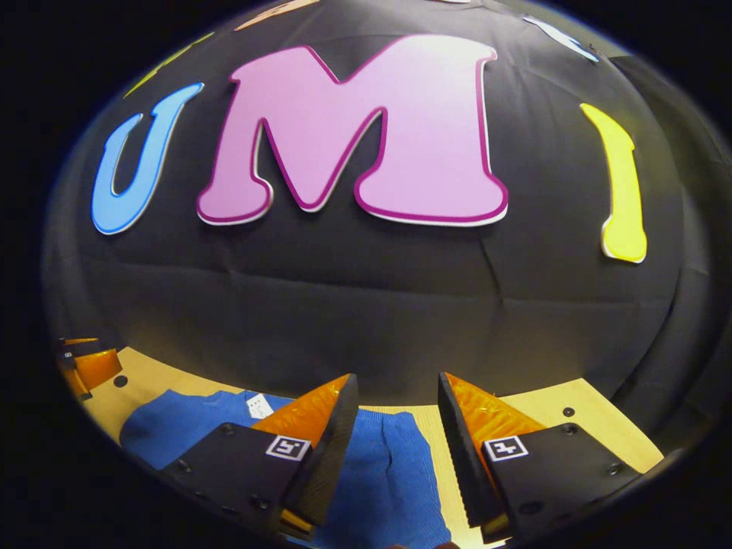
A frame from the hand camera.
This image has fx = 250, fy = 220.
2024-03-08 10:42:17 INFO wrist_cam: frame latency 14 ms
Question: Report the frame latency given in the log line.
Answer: The frame latency is 14 ms.

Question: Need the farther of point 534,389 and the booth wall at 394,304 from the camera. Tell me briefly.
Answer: Looks like point 534,389.

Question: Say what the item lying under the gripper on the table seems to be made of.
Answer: It seems to be made of fabric.

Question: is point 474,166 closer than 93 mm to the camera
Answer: No.

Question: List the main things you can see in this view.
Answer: I can see colorful cut-out letters on a black backdrop, a blue cloth on a light yellowish table, and two black and orange gripper fingers.

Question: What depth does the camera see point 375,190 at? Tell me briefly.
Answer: Its depth is about 211 mm.

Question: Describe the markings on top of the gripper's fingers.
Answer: Each finger has a square black-and-white marker on it, like a small printed tag.

